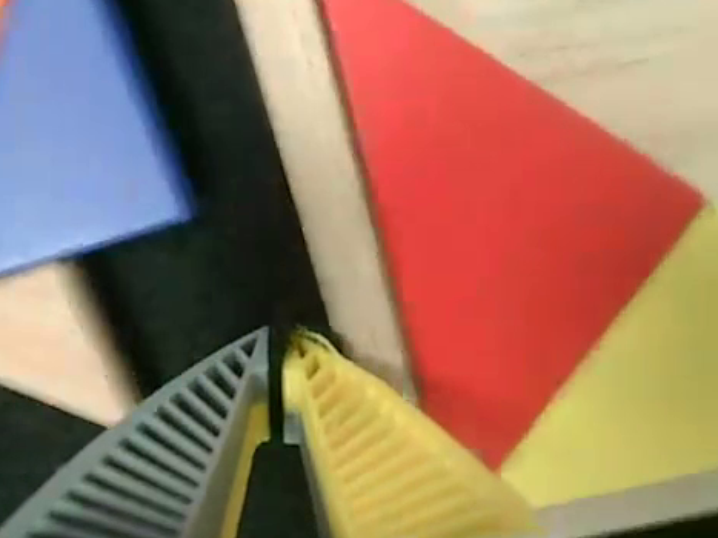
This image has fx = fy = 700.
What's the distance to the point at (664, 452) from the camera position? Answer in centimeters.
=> 13.4
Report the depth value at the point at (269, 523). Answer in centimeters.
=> 13.4
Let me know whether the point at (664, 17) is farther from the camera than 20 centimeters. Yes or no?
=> No
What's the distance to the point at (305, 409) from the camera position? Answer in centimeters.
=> 10.8
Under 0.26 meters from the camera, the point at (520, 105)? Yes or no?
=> Yes
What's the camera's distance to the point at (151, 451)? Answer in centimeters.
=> 9.3
